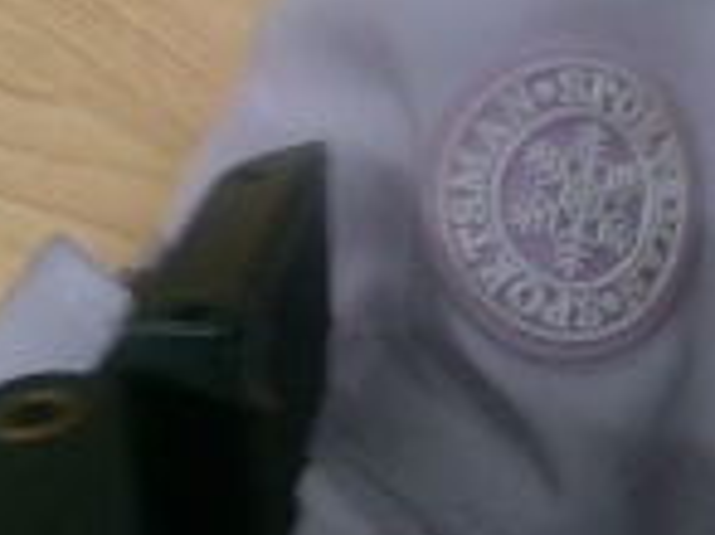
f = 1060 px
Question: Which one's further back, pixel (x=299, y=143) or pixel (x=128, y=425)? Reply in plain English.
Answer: It's pixel (x=299, y=143).

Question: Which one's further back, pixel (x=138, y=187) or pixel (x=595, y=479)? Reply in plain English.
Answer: It's pixel (x=138, y=187).

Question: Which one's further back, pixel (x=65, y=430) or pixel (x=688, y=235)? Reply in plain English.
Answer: It's pixel (x=688, y=235).

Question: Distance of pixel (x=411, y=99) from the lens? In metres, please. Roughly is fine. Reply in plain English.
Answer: That's 0.11m.

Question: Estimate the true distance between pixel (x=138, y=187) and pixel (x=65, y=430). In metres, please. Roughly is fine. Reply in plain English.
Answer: The distance is about 0.12m.

